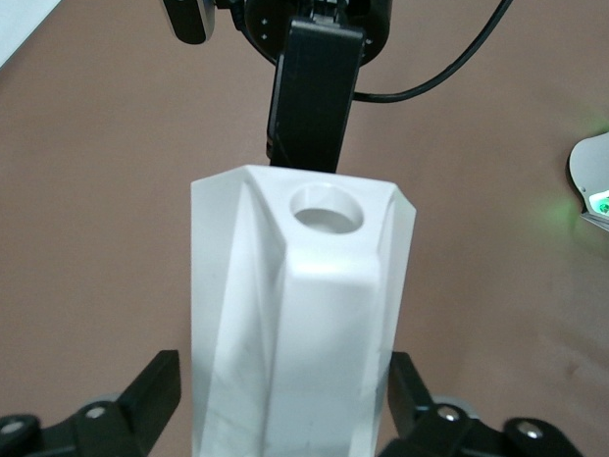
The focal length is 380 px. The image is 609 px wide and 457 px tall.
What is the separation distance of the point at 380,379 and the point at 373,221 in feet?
0.171

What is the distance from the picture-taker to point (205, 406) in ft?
0.424

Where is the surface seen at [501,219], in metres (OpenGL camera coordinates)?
(0.349, 0.016, -0.667)

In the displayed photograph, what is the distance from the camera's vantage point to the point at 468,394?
57.9 cm

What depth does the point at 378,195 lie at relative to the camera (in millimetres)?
122

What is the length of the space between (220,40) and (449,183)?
47.6cm

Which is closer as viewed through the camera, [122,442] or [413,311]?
[122,442]

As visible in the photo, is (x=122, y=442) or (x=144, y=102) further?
(x=144, y=102)

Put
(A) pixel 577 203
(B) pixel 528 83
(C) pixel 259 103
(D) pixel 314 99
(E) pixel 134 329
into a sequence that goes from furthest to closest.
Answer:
(B) pixel 528 83, (A) pixel 577 203, (C) pixel 259 103, (E) pixel 134 329, (D) pixel 314 99

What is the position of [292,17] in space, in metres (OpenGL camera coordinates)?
(-0.005, 0.099, -0.178)

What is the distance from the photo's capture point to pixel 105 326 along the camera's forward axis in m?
0.526

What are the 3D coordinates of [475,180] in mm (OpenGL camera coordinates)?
(306, 85, -677)

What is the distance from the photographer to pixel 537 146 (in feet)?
2.361

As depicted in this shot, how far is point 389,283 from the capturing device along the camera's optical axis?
0.115m

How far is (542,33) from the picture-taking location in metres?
0.796

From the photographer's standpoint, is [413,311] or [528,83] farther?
[528,83]

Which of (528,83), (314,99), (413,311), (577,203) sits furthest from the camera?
(528,83)

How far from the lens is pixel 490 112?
722 mm

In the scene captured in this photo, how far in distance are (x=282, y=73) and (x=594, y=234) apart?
0.751 meters

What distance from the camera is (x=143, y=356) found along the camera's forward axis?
0.524 meters

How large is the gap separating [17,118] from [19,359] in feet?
1.165

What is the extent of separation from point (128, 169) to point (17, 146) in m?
0.163

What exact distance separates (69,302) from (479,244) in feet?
2.111
